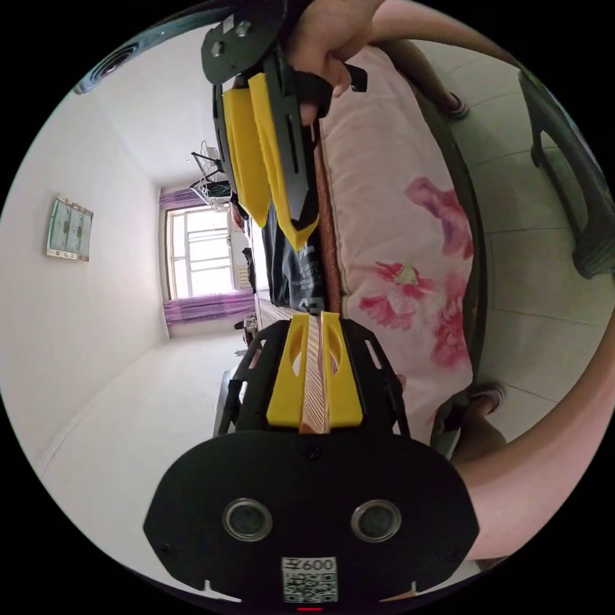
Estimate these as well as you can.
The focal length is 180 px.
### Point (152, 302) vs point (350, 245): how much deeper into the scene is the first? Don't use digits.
Two hundred seventy-eight centimetres.

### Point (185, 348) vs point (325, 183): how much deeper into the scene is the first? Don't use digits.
Two hundred seventy-nine centimetres.

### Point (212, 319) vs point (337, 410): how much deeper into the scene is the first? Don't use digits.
Three hundred sixty-four centimetres.

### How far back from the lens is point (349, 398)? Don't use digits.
Seven centimetres.

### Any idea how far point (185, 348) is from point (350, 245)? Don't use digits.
Three hundred seventy-eight centimetres.

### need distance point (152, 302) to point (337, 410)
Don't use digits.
Four hundred thirty-six centimetres.

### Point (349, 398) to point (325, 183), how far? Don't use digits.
Twenty-five centimetres.

